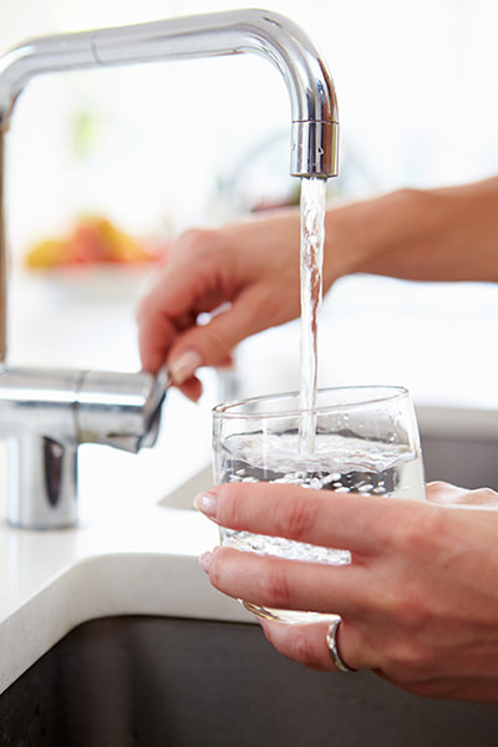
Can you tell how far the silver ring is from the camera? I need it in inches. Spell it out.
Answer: twenty-two inches
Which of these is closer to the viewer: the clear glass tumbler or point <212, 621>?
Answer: the clear glass tumbler
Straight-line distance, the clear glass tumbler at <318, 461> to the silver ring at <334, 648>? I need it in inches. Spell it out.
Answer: three inches
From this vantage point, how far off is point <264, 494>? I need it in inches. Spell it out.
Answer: twenty-one inches
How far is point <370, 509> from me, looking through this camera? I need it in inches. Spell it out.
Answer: twenty-one inches
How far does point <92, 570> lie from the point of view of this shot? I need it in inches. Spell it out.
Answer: twenty-eight inches
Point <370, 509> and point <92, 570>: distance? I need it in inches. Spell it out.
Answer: nine inches
